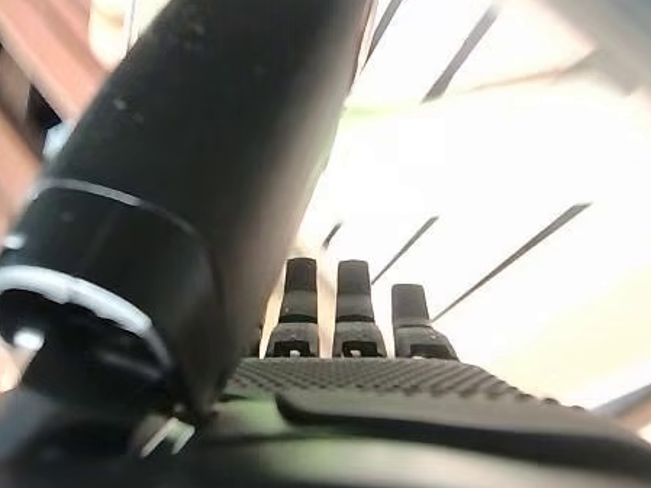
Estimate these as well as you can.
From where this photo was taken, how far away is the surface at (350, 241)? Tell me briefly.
Somewhere near 50.2 centimeters.
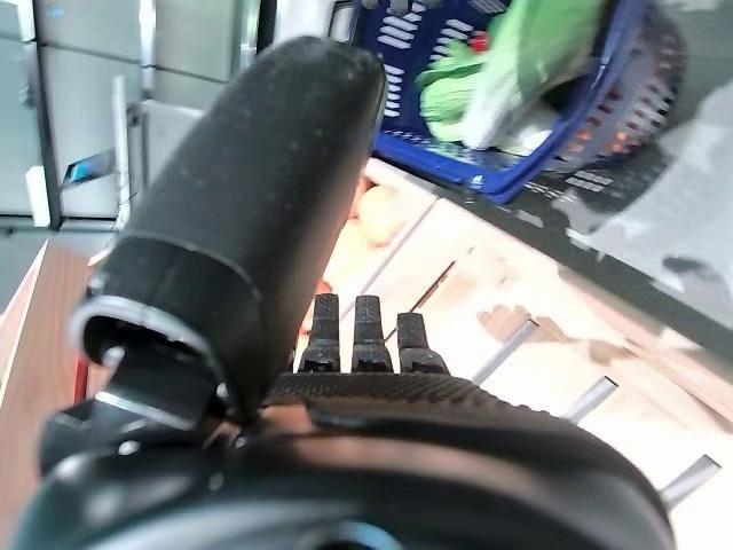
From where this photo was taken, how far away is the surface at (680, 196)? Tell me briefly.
Somewhere near 50.2 centimeters.
